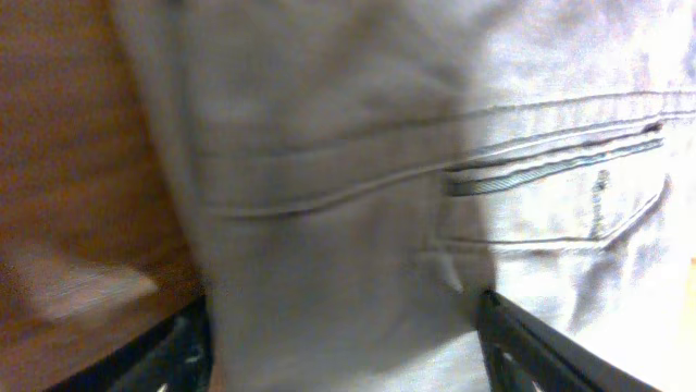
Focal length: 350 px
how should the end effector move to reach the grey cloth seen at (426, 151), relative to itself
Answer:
It needs 2 centimetres to the right, 4 centimetres up and 2 centimetres forward.
